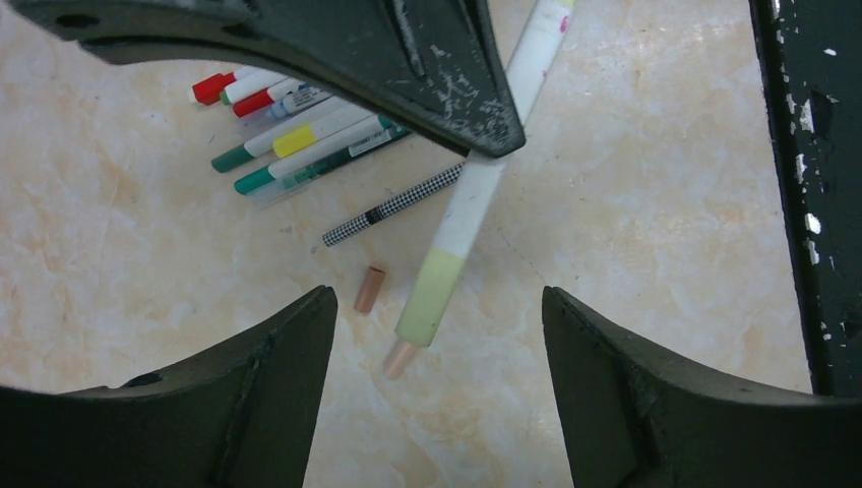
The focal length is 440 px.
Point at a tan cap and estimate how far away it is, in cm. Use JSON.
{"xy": [375, 275], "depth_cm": 29.2}
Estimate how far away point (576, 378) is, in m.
0.11
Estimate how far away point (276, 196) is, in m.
0.31
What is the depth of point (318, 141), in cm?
29.6
